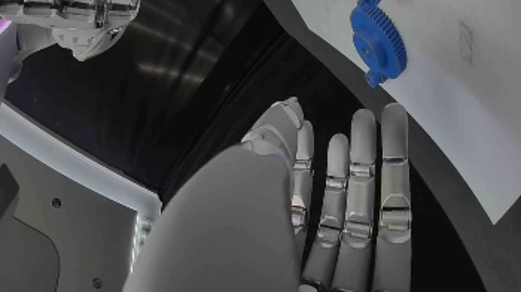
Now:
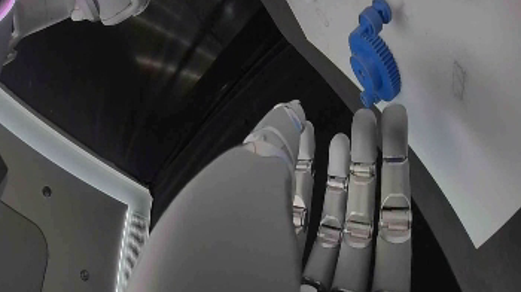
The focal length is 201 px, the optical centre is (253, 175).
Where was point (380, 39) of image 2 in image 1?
[382, 13]
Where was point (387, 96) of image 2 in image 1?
[393, 72]
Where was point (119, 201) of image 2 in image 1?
[129, 208]
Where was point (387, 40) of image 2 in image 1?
[390, 13]
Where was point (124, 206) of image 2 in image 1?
[133, 212]
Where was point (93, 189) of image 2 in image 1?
[102, 198]
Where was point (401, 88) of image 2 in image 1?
[407, 62]
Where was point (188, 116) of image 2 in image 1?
[193, 119]
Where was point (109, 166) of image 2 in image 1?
[117, 174]
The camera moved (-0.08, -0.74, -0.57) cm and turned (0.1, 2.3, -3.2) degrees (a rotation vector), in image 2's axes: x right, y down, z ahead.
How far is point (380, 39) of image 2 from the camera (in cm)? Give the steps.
In image 1: (382, 13)
Lens distortion: too large to triangulate
Depth by eye ≈ 12.2 cm
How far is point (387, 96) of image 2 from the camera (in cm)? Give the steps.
In image 1: (393, 72)
Lens distortion: too large to triangulate
Depth by eye ≈ 14.5 cm
